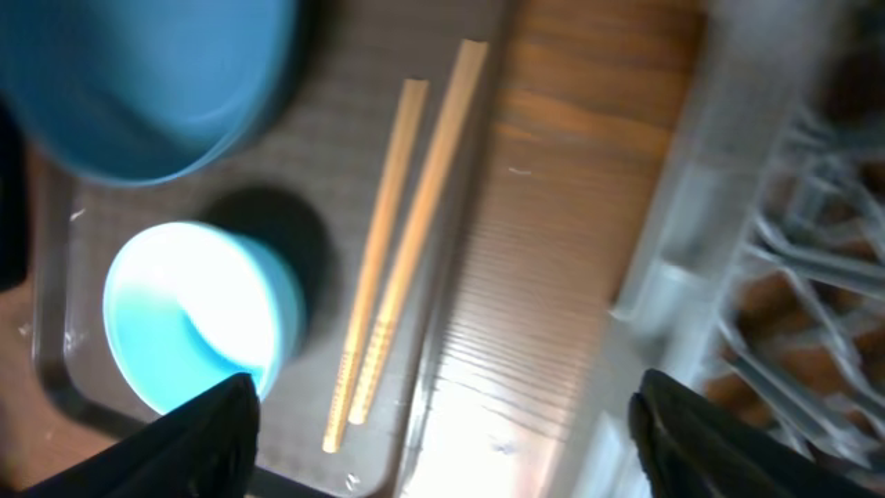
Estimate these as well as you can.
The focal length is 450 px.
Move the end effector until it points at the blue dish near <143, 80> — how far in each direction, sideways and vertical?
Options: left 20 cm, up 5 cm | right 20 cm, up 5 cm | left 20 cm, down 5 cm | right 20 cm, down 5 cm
left 20 cm, up 5 cm
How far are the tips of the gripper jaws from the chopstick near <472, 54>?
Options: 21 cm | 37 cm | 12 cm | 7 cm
21 cm
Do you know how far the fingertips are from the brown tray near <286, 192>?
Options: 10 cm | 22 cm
22 cm
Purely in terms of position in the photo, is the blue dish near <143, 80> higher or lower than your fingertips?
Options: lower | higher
higher
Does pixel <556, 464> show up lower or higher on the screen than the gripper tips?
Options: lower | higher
lower
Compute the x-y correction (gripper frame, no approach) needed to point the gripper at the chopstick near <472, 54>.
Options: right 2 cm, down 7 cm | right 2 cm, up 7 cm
right 2 cm, up 7 cm
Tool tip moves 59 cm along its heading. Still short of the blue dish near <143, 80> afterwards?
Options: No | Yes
No
